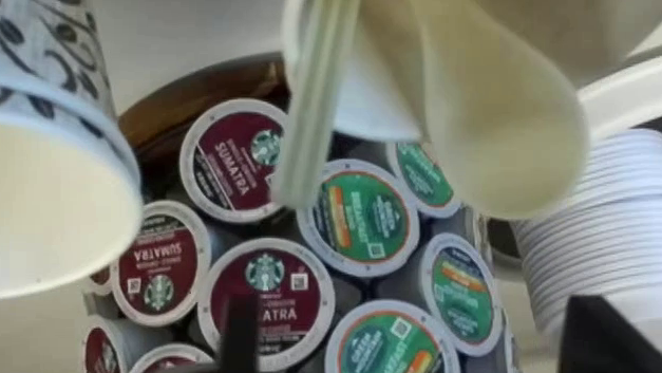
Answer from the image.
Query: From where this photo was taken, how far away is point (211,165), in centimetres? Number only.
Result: 29.9
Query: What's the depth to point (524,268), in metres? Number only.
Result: 0.416
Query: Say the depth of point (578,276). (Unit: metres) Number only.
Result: 0.385
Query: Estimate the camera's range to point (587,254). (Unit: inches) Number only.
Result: 15.2
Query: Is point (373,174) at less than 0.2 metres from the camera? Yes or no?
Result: no
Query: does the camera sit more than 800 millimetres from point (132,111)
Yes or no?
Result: no
